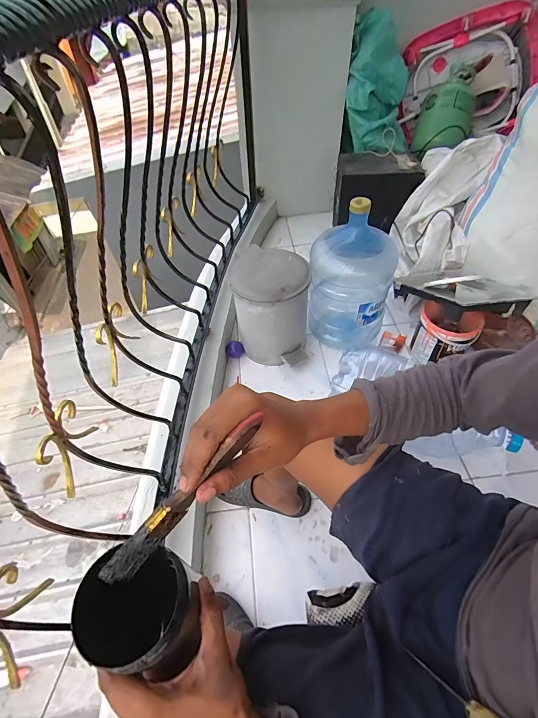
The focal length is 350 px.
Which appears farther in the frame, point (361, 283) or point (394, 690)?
point (361, 283)

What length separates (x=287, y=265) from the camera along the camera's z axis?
1.045 m

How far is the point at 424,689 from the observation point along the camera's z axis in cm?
35.9

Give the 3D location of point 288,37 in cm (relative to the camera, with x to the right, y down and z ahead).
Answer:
(7.3, -120.7, 132.1)

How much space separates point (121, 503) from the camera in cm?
206.8

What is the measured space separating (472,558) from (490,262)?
1.120m

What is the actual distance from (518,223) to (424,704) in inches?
52.14

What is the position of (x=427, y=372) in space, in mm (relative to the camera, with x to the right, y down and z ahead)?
(185, 16, 410)

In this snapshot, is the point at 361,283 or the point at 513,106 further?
the point at 513,106

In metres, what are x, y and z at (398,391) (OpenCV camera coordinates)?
(0.148, 0.037, 0.403)

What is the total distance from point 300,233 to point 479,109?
1088 mm

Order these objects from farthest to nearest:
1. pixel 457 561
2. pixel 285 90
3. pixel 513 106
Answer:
pixel 513 106 → pixel 285 90 → pixel 457 561

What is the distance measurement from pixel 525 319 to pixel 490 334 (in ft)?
0.363

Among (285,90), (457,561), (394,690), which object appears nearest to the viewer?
(394,690)

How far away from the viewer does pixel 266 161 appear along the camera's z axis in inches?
66.79

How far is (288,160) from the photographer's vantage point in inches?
67.57

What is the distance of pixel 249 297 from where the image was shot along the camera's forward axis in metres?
1.025

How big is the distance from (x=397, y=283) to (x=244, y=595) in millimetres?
979

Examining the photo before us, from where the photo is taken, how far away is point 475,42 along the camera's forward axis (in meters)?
1.748

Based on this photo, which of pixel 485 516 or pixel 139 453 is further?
pixel 139 453

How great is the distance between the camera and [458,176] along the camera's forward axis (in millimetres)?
1415

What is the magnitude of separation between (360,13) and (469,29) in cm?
81.2

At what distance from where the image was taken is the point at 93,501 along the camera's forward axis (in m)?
2.065
